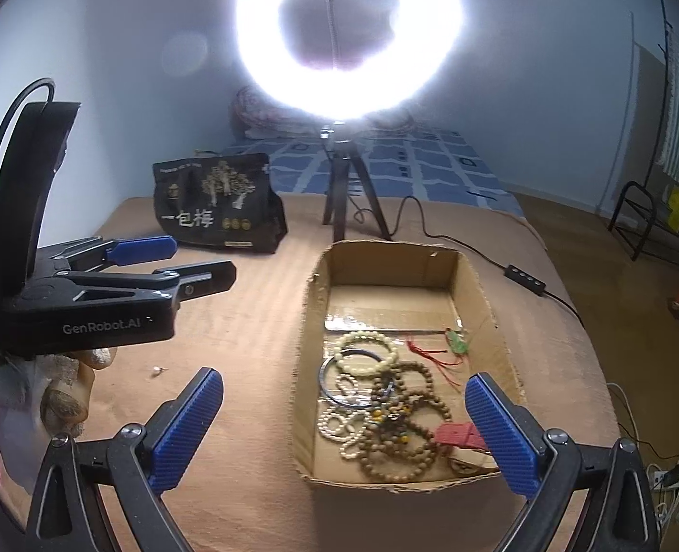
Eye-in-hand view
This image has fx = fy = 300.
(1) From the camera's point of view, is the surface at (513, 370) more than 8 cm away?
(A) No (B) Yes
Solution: (B)
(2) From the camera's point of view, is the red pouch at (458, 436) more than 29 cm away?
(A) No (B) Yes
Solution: (A)
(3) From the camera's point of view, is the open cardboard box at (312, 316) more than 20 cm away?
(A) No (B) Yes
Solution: (B)
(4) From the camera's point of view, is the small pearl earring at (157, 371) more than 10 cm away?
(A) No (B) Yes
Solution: (B)
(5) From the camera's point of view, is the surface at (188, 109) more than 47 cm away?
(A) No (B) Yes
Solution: (B)
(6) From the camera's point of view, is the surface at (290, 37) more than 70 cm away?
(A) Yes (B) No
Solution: (B)
